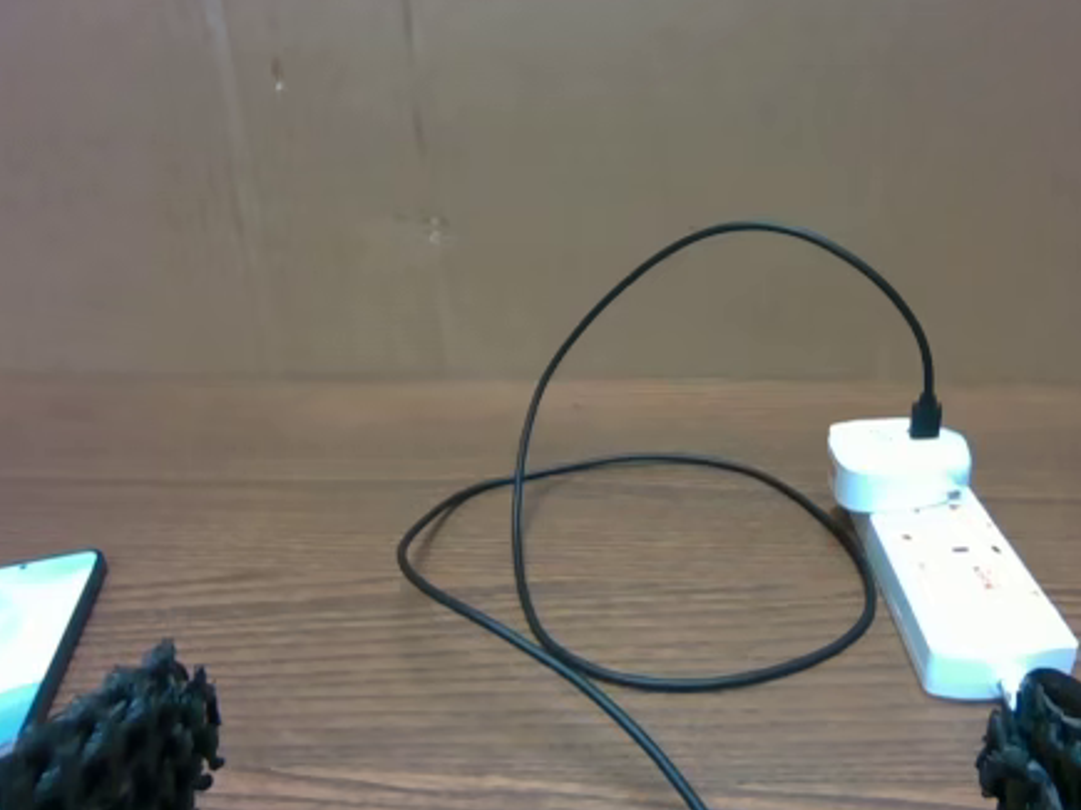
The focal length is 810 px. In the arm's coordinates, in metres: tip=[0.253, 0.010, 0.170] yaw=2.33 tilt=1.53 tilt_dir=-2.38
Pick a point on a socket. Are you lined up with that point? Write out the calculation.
Socket: at (970, 590)
Where the gripper would land if lowered straight down: below the image
Error right in the image: about 0.151 m
Error up in the image: about 0.216 m
Image right, in the arm's axes = (cos(yaw), sin(yaw)) = (cos(2.33), sin(2.33)) = (-0.688, 0.725)
Image up, in the arm's axes = (-sin(yaw), cos(yaw)) = (-0.725, -0.688)
Move = error right * image right + error up * image up = 0.151 * (-0.688, 0.725) + 0.216 * (-0.725, -0.688) = (-0.260, -0.039) m
Goal = tip + move = (0.253, 0.010) + (-0.260, -0.039) = (-0.007, -0.029) m
Distance to move = sqrt((-0.260)^2 + (-0.039)^2) = 0.263 m
Lined up (within 0.02 m)? 0.263 >= 0.02, so no
